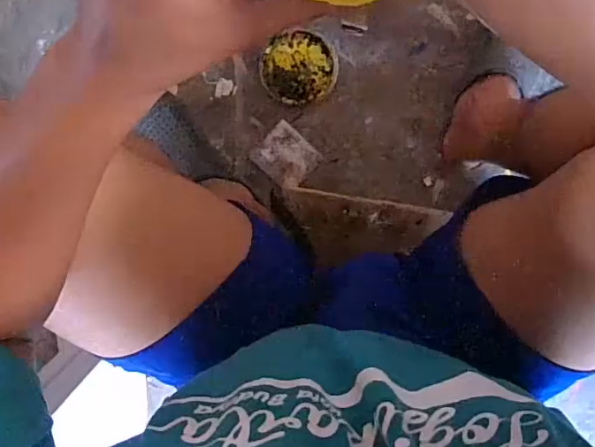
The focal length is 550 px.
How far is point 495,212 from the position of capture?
0.438 meters

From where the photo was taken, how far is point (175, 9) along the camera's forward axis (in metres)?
0.197

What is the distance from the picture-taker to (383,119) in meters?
0.716

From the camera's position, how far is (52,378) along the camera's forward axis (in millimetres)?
641

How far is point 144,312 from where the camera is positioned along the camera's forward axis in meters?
0.423
